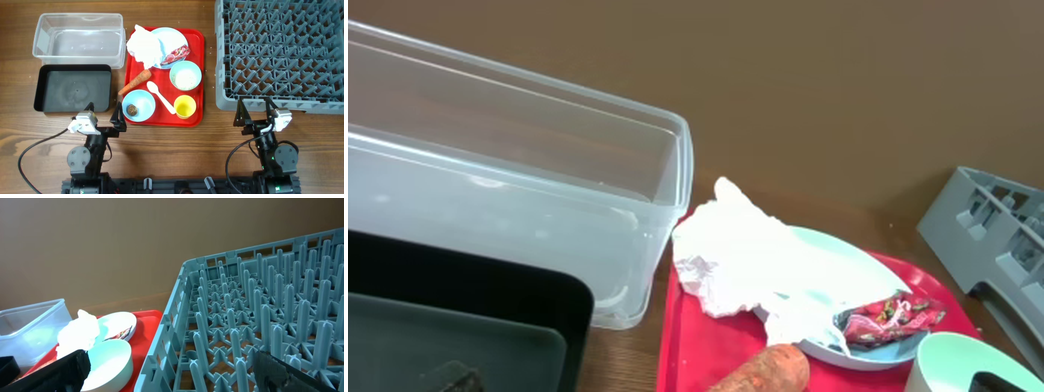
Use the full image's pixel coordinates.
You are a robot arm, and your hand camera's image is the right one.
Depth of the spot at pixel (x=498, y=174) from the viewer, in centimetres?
~28.3cm
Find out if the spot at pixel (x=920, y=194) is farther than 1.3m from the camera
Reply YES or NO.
NO
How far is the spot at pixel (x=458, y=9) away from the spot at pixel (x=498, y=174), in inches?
~13.7in
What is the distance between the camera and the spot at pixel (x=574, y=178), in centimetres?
~48.1cm
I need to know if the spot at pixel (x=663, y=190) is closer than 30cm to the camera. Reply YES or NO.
NO
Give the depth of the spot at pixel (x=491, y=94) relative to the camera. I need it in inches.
~17.4in
